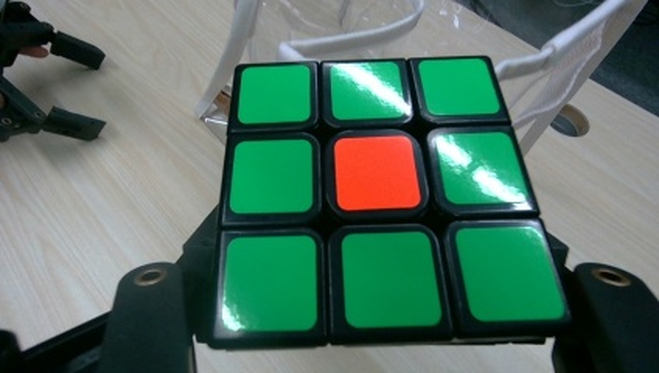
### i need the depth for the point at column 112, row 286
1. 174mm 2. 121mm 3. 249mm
3. 249mm

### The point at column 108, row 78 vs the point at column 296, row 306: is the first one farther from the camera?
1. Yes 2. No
1. Yes

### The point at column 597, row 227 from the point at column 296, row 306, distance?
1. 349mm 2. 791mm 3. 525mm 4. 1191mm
1. 349mm

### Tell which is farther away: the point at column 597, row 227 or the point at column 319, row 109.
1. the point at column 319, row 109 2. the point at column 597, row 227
2. the point at column 597, row 227

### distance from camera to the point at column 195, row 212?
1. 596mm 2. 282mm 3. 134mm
2. 282mm

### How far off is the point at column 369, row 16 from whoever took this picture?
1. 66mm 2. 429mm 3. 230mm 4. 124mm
2. 429mm

